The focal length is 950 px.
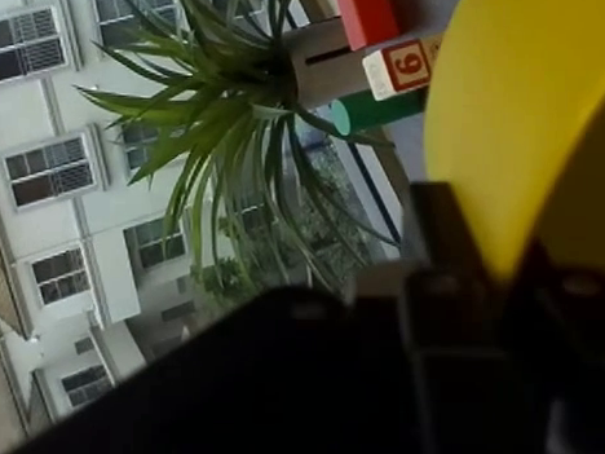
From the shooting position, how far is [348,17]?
0.69 metres

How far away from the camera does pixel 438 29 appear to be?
642 millimetres

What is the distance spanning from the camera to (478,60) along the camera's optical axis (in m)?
0.15

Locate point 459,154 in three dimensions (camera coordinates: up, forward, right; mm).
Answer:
(12, 157, 26)

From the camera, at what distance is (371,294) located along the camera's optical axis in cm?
13.5

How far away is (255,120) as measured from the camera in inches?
40.35

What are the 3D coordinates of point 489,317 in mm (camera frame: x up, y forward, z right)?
(-12, 125, 24)

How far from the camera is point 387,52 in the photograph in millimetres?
592

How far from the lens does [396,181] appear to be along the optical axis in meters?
1.12

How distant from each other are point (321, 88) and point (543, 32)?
0.92m

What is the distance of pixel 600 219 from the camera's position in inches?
9.06

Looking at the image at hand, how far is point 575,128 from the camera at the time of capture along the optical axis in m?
0.12

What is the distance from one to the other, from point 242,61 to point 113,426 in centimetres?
95.4

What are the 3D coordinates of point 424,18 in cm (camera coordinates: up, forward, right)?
(14.6, 65.6, 8.5)
